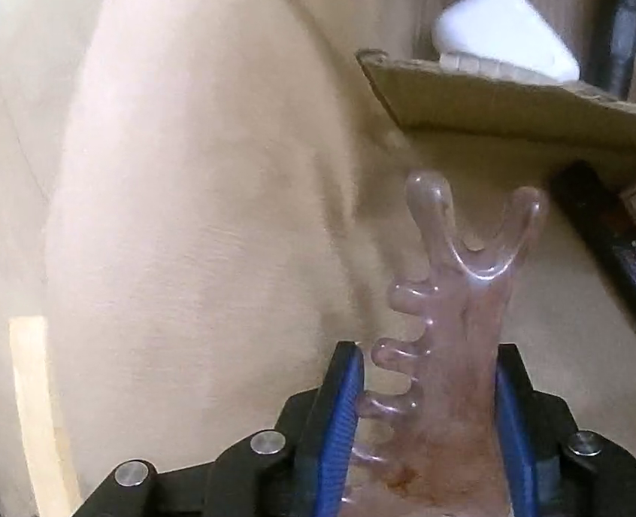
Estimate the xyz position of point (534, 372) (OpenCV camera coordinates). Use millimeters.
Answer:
(69, 38, 136)

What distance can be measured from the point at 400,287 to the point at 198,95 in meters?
0.12

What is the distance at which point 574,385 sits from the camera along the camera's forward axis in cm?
13.2

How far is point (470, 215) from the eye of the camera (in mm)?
146

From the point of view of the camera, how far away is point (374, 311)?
0.15 meters

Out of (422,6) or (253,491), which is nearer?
(253,491)

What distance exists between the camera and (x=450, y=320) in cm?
10.5

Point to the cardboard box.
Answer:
(619, 114)

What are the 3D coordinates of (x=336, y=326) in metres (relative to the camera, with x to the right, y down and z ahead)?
(0.006, 0.022, 0.152)

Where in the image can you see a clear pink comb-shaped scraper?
(446, 324)

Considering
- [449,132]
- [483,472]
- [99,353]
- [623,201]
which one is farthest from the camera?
[99,353]

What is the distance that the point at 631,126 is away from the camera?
0.309 feet

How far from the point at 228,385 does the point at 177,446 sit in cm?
3.4

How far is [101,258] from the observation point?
6.98 inches

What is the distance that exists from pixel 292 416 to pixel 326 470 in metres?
0.02

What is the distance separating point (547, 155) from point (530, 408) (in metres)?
0.10

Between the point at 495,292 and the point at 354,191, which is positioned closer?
the point at 495,292

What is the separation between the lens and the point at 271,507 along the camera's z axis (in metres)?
0.07

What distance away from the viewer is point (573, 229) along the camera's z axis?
13.8cm
